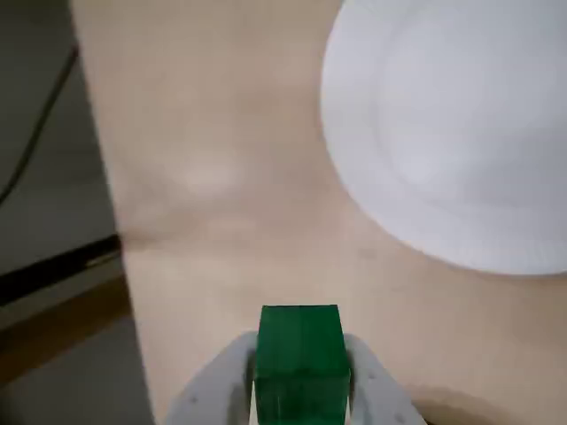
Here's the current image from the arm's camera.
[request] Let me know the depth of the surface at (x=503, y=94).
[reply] Somewhere near 5.7 in.
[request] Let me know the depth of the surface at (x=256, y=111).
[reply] Somewhere near 8.6 in.
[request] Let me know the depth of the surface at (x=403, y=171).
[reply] Somewhere near 6.9 in.
